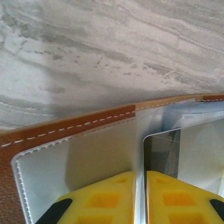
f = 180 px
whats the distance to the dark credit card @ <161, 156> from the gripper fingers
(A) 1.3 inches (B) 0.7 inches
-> B
